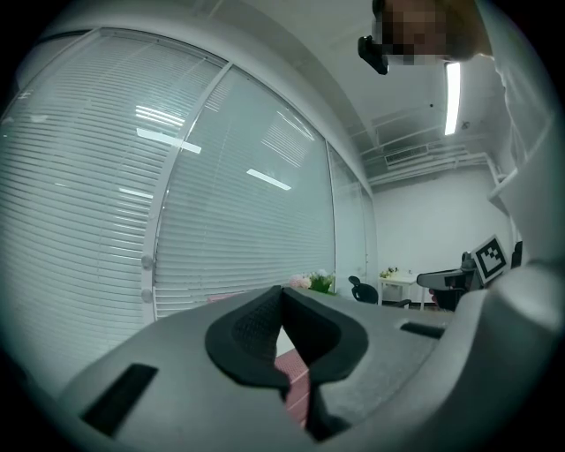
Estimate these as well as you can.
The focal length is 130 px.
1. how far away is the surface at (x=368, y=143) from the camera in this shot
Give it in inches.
93.9 inches
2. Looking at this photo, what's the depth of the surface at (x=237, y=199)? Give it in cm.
50.9 centimeters
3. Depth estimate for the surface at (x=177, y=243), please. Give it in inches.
13.7 inches
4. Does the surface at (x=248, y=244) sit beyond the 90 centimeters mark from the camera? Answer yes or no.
no
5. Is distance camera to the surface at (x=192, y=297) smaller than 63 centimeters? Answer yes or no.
yes
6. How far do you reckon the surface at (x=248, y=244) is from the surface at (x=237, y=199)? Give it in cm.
18.3 centimeters
